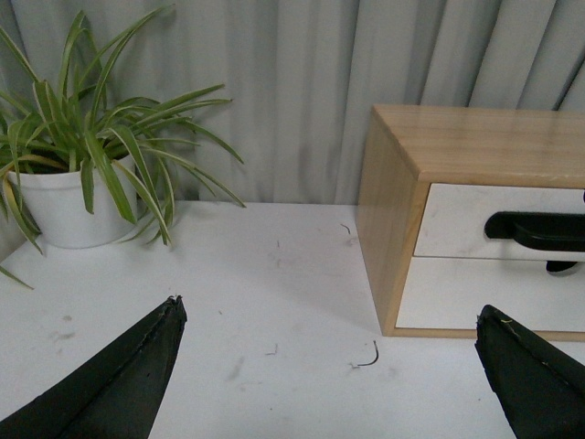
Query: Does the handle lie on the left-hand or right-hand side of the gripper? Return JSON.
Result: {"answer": "right"}
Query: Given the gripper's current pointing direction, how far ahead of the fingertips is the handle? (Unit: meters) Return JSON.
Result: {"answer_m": 0.206}
